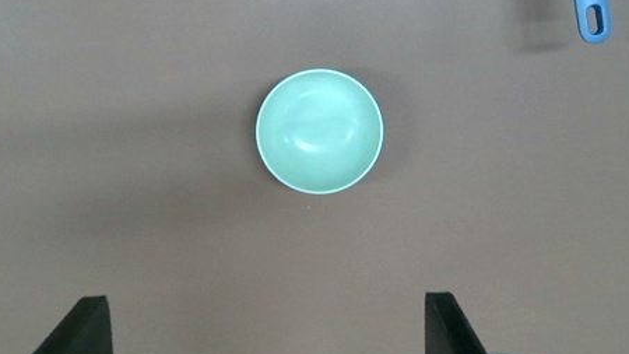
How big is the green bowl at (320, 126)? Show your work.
True size ≈ 13.8 cm
Edge pixels: (256, 131), (382, 131)
Apparent size = 382 − 256 = 126 px
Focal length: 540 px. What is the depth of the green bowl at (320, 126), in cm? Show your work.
Distance from the camera = focal length × true size / apparent size = 540 × 13.8 / 126 = 59.1 cm
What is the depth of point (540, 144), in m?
0.622
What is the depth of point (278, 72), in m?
0.613
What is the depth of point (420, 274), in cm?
64.5
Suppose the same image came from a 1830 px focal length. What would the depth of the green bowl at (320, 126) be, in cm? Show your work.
Distance from the camera = focal length × true size / apparent size = 1830 × 13.8 / 126 = 200.4 cm
